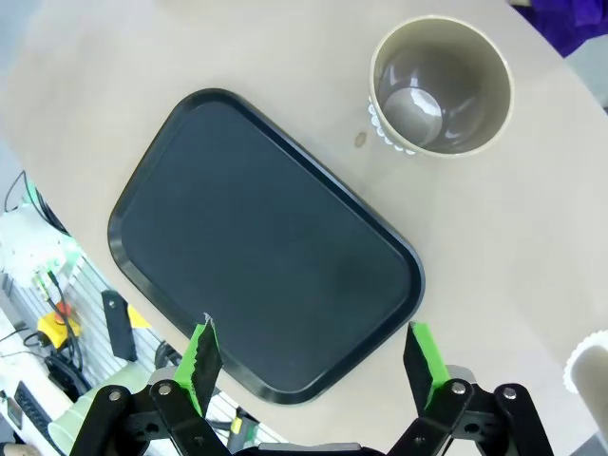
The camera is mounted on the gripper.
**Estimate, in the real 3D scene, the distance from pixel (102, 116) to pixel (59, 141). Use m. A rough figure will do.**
Around 0.10 meters.

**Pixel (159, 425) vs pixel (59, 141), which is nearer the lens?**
Pixel (159, 425).

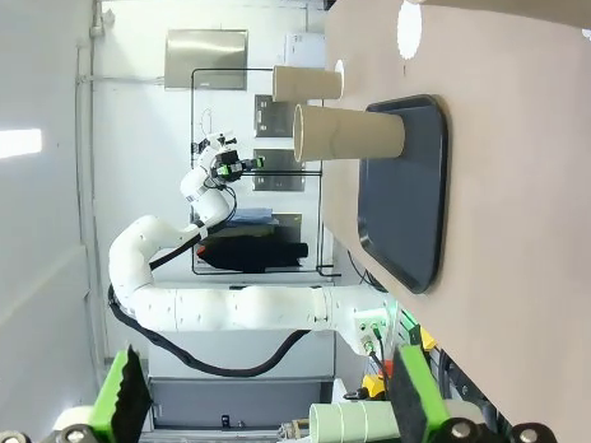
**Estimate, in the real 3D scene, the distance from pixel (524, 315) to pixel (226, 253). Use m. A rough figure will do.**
Around 3.96 meters.

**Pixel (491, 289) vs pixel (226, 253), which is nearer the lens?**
Pixel (491, 289).

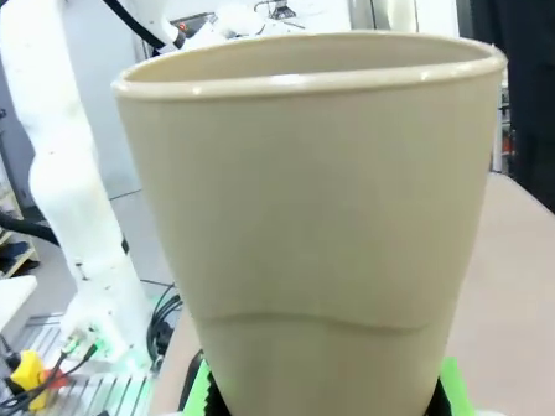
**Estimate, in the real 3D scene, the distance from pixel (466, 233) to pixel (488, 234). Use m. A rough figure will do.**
Around 0.62 meters.

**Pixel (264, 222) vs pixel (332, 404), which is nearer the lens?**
Pixel (264, 222).

